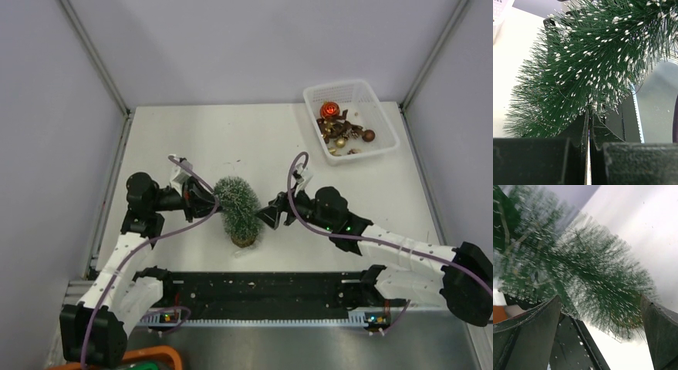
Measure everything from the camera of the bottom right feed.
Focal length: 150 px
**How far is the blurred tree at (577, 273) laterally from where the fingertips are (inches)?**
Left 1.1 in

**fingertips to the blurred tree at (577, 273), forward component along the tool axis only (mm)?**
Around 44 mm

